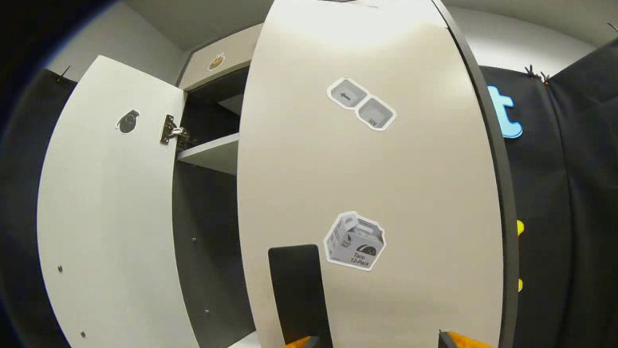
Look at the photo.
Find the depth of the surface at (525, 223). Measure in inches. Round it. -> 25 in from the camera.
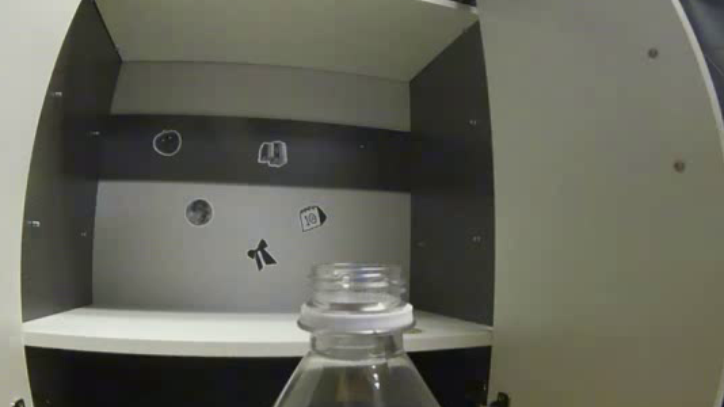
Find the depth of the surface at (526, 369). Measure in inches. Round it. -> 14 in from the camera.
